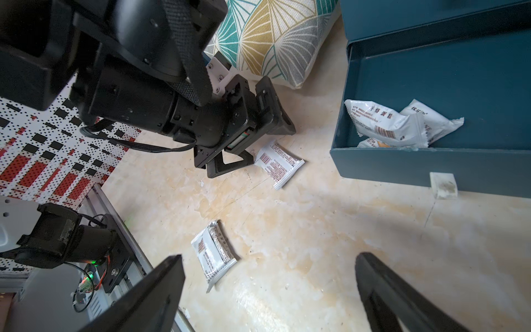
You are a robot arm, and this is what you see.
In gripper coordinates, the offset from the fingertips to the pulled-out bottom drawer @ <460, 71> is 0.232 m right, 0.080 m up and 0.186 m forward.
